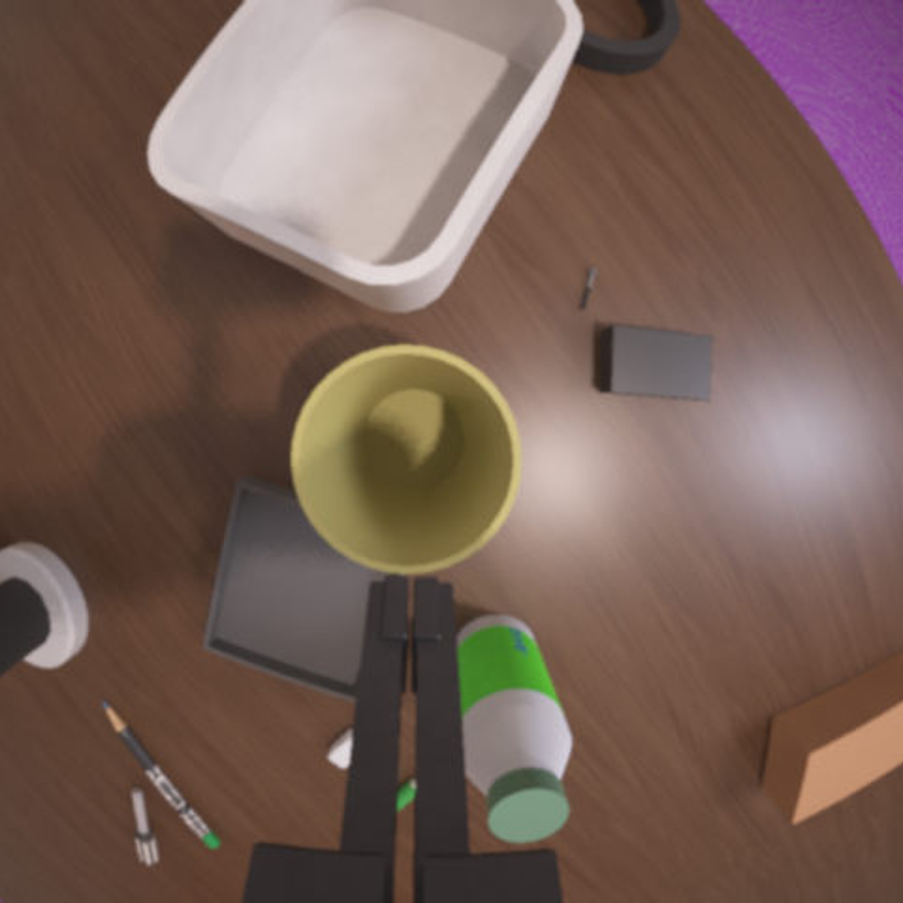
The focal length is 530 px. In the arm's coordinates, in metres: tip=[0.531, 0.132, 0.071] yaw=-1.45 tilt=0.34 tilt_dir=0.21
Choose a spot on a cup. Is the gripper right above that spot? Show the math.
Cup: pixel (407, 459)
Where the gripper would land: (423, 486)
Gap right in the image ≈ -0.008 m
Gap up in the image ≈ 0.014 m
Image right, in the arm's axes = (cos(yaw), sin(yaw)) = (cos(-1.45), sin(-1.45)) = (0.121, -0.993)
Image up, in the arm's axes = (-sin(yaw), cos(yaw)) = (0.993, 0.121)
Move = gap right × image right + gap up × image up = -0.008 × (0.121, -0.993) + 0.014 × (0.993, 0.121) = (0.013, 0.010) m
Goal = tip + move = (0.531, 0.132) + (0.013, 0.010) = (0.544, 0.142) m
Length of the move = √(0.013² + 0.010²) = 0.016 m
Lined up (within 0.02 m)? 0.016 < 0.02, so yes
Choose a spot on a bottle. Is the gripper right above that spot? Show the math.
Bottle: pixel (512, 728)
Where the gripper would land: (423, 486)
Gap right in the image ≈ 0.040 m
Gap up in the image ≈ -0.080 m
Image right, in the arm's axes = (cos(yaw), sin(yaw)) = (cos(-1.45), sin(-1.45)) = (0.121, -0.993)
Image up, in the arm's axes = (-sin(yaw), cos(yaw)) = (0.993, 0.121)
Move = gap right × image right + gap up × image up = 0.040 × (0.121, -0.993) + (-0.080) × (0.993, 0.121) = (-0.075, -0.049) m
Goal = tip + move = (0.531, 0.132) + (-0.075, -0.049) = (0.456, 0.083) m
Length of the move = √((-0.075)² + (-0.049)²) = 0.090 m
Lined up (within 0.02 m)? 0.090 ≥ 0.02, so no
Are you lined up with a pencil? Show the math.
Pencil: pixel (162, 779)
Where the gripper would land: (423, 486)
Gap right in the image ≈ -0.187 m
Gap up in the image ≈ -0.230 m
Image right, in the arm's axes = (cos(yaw), sin(yaw)) = (cos(-1.45), sin(-1.45)) = (0.121, -0.993)
Image up, in the arm's axes = (-sin(yaw), cos(yaw)) = (0.993, 0.121)
Move = gap right × image right + gap up × image up = -0.187 × (0.121, -0.993) + (-0.230) × (0.993, 0.121) = (-0.251, 0.158) m
Goal = tip + move = (0.531, 0.132) + (-0.251, 0.158) = (0.280, 0.290) m
Length of the move = √((-0.251)² + 0.158²) = 0.297 m
Lined up (within 0.02 m)? 0.297 ≥ 0.02, so no
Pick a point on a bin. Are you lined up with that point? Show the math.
Bin: pixel (364, 132)
Where the gripper would land: (423, 486)
Gap right in the image ≈ -0.034 m
Gap up in the image ≈ 0.198 m
Image right, in the arm's axes = (cos(yaw), sin(yaw)) = (cos(-1.45), sin(-1.45)) = (0.121, -0.993)
Image up, in the arm's axes = (-sin(yaw), cos(yaw)) = (0.993, 0.121)
Move = gap right × image right + gap up × image up = -0.034 × (0.121, -0.993) + 0.198 × (0.993, 0.121) = (0.193, 0.058) m
Goal = tip + move = (0.531, 0.132) + (0.193, 0.058) = (0.724, 0.190) m
Length of the move = √(0.193² + 0.058²) = 0.202 m
Lined up (within 0.02 m)? 0.202 ≥ 0.02, so no
